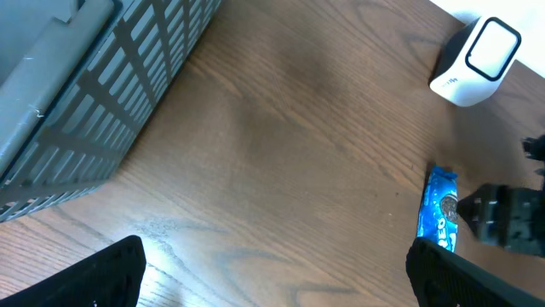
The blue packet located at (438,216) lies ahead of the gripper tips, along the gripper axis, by 11 inches.
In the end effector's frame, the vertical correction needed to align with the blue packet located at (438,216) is 8 inches down.
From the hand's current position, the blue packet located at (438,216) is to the right.
